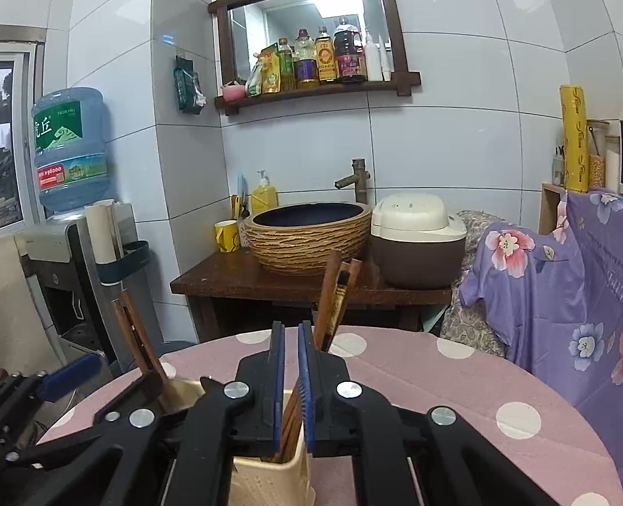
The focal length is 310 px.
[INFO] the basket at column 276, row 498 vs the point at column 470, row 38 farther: the point at column 470, row 38
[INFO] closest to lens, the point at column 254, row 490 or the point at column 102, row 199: the point at column 254, row 490
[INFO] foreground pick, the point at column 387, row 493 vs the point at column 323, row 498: the point at column 387, row 493
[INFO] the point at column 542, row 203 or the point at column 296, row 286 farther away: the point at column 542, row 203
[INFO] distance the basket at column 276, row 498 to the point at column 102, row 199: 38.2 inches
